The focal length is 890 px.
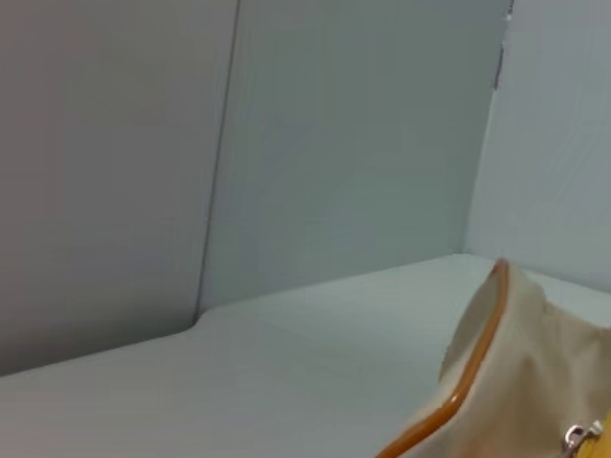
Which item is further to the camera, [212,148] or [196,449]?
[212,148]

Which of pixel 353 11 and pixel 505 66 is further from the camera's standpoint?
pixel 505 66

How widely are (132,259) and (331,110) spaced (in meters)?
0.211

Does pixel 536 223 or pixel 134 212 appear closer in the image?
pixel 134 212

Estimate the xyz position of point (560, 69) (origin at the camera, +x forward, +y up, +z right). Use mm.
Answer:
(872, 157, 251)

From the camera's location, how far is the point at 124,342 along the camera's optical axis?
551 millimetres

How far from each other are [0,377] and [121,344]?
0.089 m

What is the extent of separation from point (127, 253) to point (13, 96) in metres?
0.125

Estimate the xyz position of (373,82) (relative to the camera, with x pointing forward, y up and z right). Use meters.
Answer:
(0.714, 0.118, 0.055)

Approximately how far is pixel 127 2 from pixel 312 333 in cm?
24.3

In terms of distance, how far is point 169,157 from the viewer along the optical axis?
0.545 meters

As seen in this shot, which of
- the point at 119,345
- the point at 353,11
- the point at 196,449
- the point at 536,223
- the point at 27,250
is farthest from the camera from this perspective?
the point at 536,223

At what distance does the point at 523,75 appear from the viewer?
0.891 m

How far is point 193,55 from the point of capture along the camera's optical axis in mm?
540

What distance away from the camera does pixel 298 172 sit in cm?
65.8

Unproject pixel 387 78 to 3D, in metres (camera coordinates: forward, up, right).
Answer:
(0.730, 0.124, 0.067)

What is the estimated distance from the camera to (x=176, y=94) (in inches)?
21.17

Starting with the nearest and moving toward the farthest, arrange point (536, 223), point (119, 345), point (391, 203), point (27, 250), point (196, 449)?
point (196, 449)
point (27, 250)
point (119, 345)
point (391, 203)
point (536, 223)

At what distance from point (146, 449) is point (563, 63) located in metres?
0.623

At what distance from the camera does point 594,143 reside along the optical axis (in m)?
0.857

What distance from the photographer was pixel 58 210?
486mm

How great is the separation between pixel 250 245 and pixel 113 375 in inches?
6.89

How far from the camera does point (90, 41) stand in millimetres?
476
